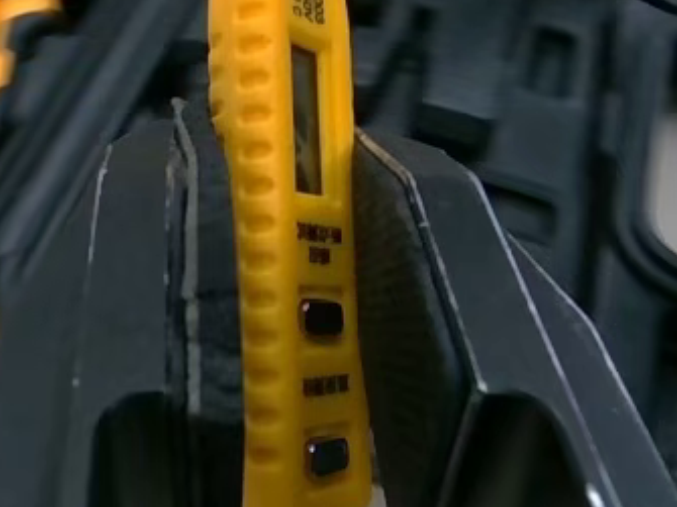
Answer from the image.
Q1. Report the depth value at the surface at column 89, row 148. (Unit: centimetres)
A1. I'd say 19.6 cm.

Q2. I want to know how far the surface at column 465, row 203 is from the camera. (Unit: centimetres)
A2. I'd estimate 7.5 cm.

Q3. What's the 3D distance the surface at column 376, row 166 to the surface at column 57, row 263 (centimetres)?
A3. It comes to 3.4 cm.

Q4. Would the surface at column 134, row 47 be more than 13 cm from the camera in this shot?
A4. yes

